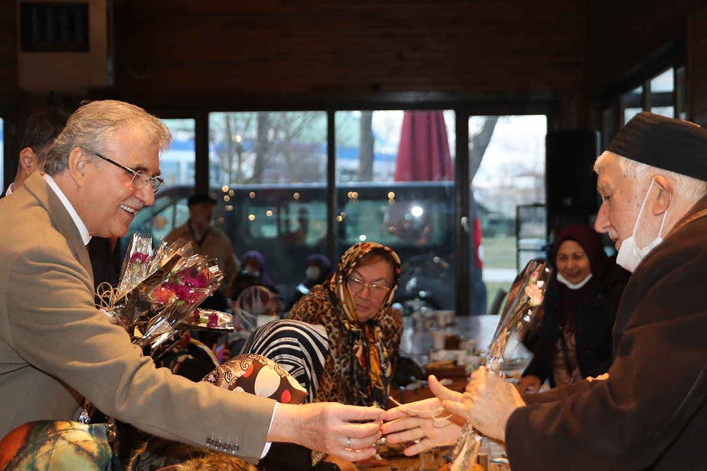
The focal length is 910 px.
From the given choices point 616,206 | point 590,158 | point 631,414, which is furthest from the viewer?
point 590,158

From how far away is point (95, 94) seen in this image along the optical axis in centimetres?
925

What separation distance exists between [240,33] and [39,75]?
2.08m

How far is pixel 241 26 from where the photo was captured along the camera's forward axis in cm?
925

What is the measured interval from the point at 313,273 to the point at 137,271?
19.5 feet

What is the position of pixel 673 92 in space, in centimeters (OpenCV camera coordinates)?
(227, -102, 653)

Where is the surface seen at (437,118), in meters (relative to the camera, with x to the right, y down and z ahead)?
(0.87, -1.21, 9.43)

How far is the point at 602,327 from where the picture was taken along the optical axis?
4.58 meters

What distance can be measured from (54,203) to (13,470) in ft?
2.14

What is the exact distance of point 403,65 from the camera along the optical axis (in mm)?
9230

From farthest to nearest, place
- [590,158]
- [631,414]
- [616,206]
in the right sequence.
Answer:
[590,158], [616,206], [631,414]

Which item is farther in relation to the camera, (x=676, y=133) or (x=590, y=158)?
(x=590, y=158)

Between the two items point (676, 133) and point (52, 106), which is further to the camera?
point (52, 106)

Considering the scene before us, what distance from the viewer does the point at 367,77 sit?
30.3 ft

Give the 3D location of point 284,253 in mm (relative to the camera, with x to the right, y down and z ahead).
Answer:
(-708, 184, 9400)

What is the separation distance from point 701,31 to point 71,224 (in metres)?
4.62

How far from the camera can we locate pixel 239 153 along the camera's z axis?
30.9 ft

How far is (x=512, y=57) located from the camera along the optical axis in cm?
919

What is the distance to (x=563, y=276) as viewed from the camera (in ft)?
15.9

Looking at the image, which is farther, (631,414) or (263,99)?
(263,99)

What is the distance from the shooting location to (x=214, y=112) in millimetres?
9401

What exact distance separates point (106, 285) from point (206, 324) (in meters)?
0.65

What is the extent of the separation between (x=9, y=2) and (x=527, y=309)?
806 cm
